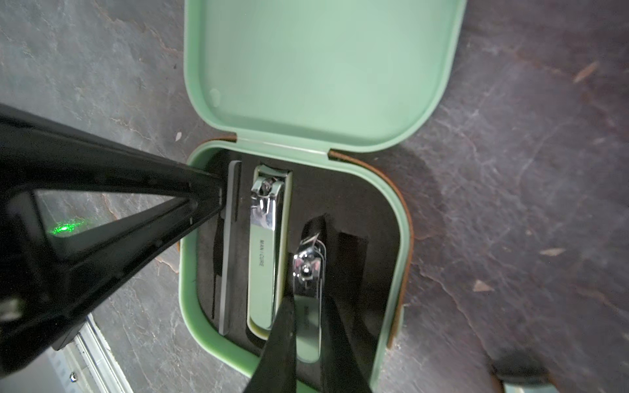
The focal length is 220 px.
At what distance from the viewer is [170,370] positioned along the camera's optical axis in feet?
0.555

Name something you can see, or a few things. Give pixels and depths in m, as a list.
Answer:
- smaller clipper (307,269): 0.085 m
- grey file (229,238): 0.112 m
- large green clipper (265,255): 0.103 m
- open mint green case (191,272): 0.125 m

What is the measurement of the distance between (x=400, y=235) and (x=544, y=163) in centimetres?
5.2

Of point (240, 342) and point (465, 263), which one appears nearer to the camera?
point (465, 263)

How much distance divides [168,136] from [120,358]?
199mm

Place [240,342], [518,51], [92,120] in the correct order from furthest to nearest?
[92,120]
[240,342]
[518,51]

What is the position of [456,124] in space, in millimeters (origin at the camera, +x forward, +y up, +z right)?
(81, 23, 55)

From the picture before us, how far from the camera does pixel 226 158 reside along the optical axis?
0.107 meters

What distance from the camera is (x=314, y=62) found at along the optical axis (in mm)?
87

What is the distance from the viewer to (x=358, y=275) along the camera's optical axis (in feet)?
0.298

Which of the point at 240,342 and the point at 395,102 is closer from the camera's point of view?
the point at 395,102

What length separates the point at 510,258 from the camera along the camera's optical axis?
8.1cm

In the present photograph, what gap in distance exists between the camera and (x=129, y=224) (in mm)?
92

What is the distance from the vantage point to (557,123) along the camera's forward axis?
0.072 metres

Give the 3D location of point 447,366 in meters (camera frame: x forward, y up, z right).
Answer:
(0.093, -0.070, 0.059)

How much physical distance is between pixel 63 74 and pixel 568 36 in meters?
0.298

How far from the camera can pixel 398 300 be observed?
3.33 inches

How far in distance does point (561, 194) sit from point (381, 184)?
0.193 feet
